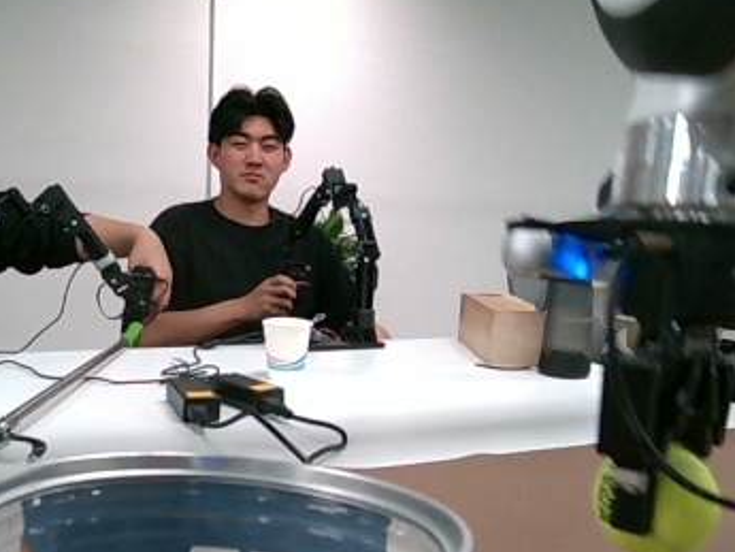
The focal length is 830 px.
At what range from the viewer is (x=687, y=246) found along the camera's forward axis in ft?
1.32

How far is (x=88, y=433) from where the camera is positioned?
33.17 inches

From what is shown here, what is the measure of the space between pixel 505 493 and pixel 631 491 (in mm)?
334

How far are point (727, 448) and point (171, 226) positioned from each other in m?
1.35

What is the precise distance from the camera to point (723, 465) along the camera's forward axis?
2.809 feet

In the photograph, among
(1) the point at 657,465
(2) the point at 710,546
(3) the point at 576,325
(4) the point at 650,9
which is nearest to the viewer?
(4) the point at 650,9

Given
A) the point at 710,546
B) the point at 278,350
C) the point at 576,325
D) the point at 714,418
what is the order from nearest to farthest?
the point at 714,418, the point at 710,546, the point at 278,350, the point at 576,325

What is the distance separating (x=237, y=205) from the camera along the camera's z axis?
6.362 ft

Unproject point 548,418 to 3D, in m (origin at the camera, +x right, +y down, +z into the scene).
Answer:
(0.221, 0.178, 1.041)

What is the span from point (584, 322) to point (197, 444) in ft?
2.39

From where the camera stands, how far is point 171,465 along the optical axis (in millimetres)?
150

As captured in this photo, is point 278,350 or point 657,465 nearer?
point 657,465

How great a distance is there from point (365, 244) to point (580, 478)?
2.975 ft

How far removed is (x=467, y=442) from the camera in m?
0.92

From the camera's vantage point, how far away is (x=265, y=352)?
1345 mm

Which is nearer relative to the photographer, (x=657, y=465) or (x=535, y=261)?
(x=657, y=465)

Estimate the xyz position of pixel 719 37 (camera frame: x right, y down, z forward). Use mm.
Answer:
(141, -96, 364)

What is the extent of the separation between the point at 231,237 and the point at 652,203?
158.1cm

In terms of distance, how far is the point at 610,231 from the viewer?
1.370ft

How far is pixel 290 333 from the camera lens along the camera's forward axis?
1.22 meters

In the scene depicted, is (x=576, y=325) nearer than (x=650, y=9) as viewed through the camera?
No

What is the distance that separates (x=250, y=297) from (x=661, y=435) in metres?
1.35

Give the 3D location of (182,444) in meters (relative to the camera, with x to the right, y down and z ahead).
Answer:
(-0.192, 0.174, 0.832)
